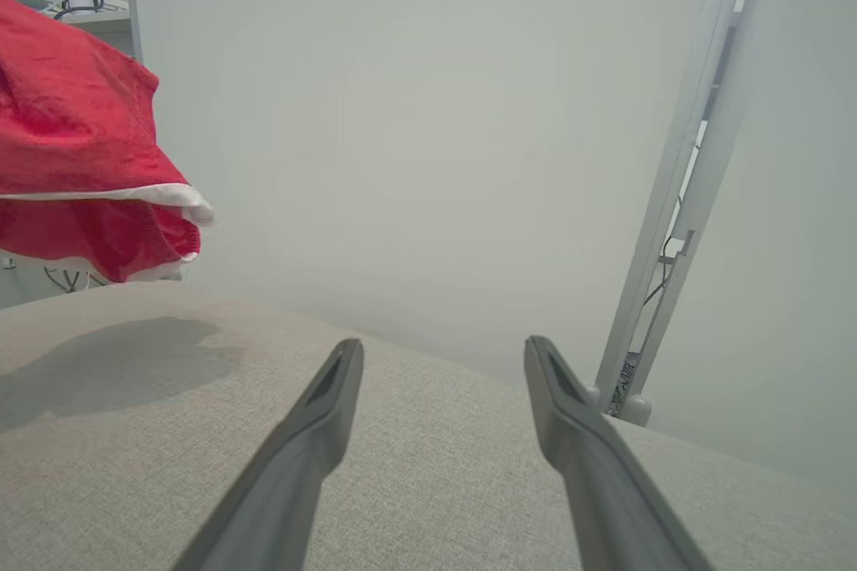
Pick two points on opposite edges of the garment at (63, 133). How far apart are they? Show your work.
Physical size: about 15.1 cm
Edges: (31, 259), (90, 34)
Size in pixels = sqrt((90 - 31)^2 + (259 - 34)^2) = 233 px
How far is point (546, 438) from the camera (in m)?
0.086
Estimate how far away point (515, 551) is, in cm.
21.0
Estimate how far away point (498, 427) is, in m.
0.314
